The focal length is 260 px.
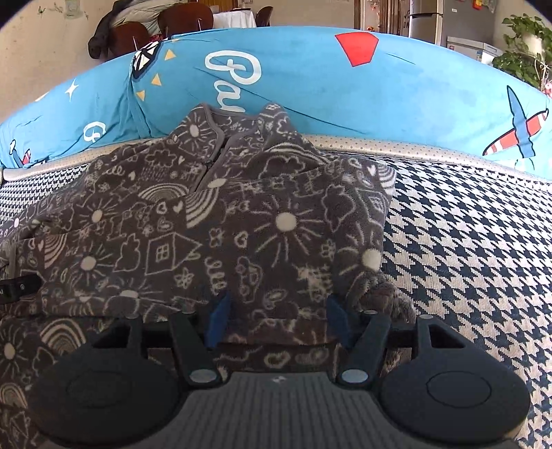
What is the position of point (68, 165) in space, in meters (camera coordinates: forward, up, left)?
(0.373, 0.148, 0.421)

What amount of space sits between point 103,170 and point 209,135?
0.487 feet

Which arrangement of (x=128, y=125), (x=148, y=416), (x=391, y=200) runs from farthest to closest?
(x=128, y=125) > (x=391, y=200) > (x=148, y=416)

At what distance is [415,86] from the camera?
0.905 feet

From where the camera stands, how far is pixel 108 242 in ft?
0.681

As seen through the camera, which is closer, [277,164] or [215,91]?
[277,164]

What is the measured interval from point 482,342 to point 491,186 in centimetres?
24.0

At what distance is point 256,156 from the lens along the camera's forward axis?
0.863 ft

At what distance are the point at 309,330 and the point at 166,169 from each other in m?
0.240

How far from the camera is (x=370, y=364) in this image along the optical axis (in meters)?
0.061

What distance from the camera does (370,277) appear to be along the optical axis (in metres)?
0.143

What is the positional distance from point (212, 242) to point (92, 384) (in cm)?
15.6

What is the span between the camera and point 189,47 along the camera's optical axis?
29.2 cm

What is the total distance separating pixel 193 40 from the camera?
290 mm

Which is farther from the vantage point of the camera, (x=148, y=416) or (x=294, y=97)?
(x=294, y=97)

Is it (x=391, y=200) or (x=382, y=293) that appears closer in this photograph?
(x=382, y=293)

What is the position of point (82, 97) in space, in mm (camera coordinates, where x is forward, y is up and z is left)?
(334, 277, 381)

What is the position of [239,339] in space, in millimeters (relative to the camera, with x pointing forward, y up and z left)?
(149, -61, 24)

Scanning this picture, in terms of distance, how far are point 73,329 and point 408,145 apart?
0.427 metres

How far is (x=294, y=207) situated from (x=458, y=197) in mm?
201

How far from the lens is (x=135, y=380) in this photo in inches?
1.95

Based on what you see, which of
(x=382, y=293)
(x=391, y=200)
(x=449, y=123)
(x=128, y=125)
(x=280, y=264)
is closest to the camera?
(x=382, y=293)

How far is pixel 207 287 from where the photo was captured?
0.171 metres
